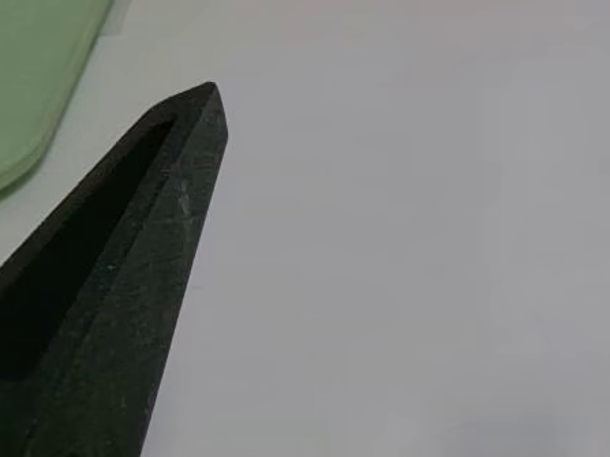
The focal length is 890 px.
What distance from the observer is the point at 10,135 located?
1.024 feet

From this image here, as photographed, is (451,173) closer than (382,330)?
No

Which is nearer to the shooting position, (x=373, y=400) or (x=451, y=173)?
(x=373, y=400)

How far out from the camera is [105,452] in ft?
0.294

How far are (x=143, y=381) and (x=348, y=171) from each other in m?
0.212

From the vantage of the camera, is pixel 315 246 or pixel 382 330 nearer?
pixel 382 330

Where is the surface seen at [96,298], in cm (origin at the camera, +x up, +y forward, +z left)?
(-0.6, 8.7, 1.8)

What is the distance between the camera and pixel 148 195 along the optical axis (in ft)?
0.331

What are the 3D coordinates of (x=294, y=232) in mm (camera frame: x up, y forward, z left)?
(-1, 284, 2)

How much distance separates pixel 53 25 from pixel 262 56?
0.079 meters

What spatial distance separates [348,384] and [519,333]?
53 millimetres

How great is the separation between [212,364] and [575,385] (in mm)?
99

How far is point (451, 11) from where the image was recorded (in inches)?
14.99

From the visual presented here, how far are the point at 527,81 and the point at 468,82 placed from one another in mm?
25

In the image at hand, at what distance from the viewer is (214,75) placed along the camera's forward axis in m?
0.341

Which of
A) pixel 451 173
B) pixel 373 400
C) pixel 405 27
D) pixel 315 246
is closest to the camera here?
pixel 373 400

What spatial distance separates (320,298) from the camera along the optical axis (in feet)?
0.874

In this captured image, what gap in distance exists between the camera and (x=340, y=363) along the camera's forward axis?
250mm

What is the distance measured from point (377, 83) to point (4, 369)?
27.1cm

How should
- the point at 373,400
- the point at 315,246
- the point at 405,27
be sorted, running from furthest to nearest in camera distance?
the point at 405,27, the point at 315,246, the point at 373,400

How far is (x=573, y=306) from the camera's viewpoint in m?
0.264

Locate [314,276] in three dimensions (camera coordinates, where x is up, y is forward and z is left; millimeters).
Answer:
(-14, 272, -4)

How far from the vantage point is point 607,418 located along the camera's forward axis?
0.777 feet
